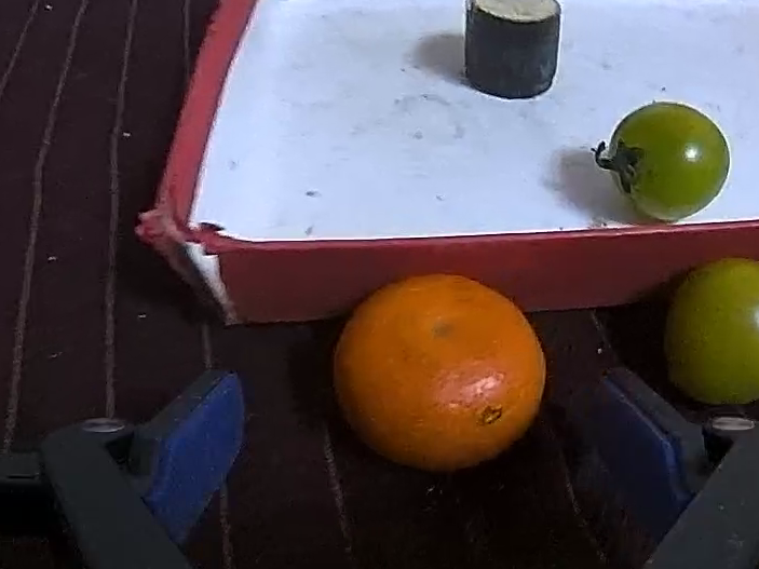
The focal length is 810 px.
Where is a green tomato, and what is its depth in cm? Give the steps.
Position in the image: (664, 156)
Endpoints: (630, 113), (708, 203)
Apparent size = sqrt((708 - 630)**2 + (203 - 113)**2) = 119 px
Real size ~ 3.3 cm
Distance from the camera = focal length * real size / apparent size = 810 * 3.3 / 119 = 22.5 cm
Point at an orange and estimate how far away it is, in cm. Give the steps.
Position in the image: (436, 365)
Endpoints: (334, 373), (544, 373)
Apparent size = 544 - 334 = 210 px
Real size ~ 4.3 cm
Distance from the camera = focal length * real size / apparent size = 810 * 4.3 / 210 = 16.6 cm
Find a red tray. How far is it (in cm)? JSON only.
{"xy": [334, 156], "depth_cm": 24.9}
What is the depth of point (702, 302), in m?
0.170
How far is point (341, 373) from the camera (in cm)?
16.0
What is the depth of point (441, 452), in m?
0.152
